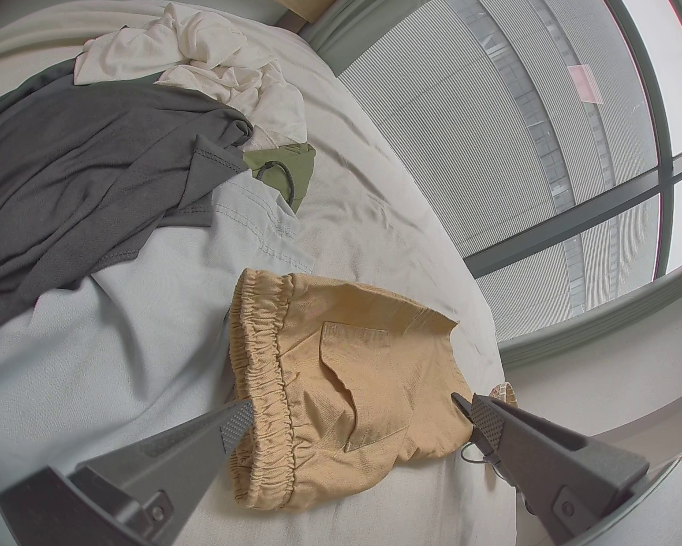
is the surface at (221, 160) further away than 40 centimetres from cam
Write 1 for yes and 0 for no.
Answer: 0
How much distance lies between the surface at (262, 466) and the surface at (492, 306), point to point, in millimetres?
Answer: Around 1823 millimetres
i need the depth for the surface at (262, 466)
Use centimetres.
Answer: Around 9.5 centimetres
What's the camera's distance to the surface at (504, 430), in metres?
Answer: Around 0.057 metres
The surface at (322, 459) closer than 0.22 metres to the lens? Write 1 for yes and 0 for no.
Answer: 1
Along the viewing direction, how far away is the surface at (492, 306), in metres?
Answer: Around 1.481 metres
